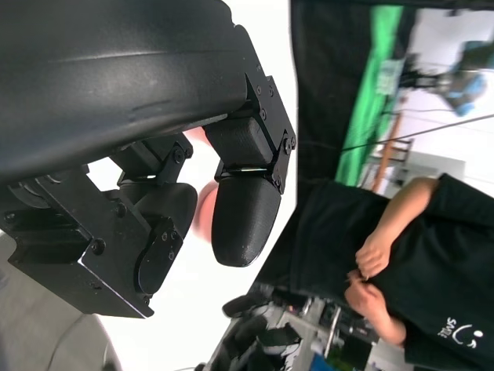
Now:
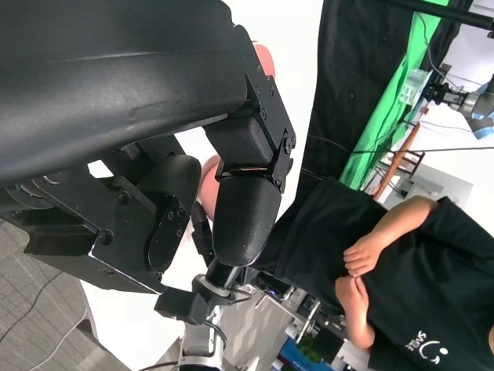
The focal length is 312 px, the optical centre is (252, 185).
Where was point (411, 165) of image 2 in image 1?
[401, 153]
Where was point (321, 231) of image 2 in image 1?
[327, 234]
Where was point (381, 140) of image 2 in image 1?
[368, 134]
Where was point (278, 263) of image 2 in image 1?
[292, 276]
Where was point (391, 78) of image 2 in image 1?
[364, 72]
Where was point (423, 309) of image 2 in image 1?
[447, 293]
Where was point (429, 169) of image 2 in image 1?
[420, 154]
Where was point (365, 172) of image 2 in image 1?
[359, 169]
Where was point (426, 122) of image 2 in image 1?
[407, 110]
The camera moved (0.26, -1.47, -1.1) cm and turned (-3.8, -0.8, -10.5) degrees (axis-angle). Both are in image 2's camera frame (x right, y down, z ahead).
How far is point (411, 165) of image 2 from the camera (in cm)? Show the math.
In image 1: (401, 153)
Lens distortion: small
Without the rotation = (401, 153) rotated by (3.8, 0.8, 10.5) degrees = (413, 160)
Disparity in y = 160 - 165 = -5 px, too small to triangulate
Depth ≈ 122.6 cm
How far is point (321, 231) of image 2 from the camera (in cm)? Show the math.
In image 1: (327, 234)
Lens distortion: small
Without the rotation = (327, 234) rotated by (3.8, 0.8, 10.5) degrees = (323, 226)
Disparity in y = 226 - 231 = -5 px, too small to triangulate
Depth ≈ 95.9 cm
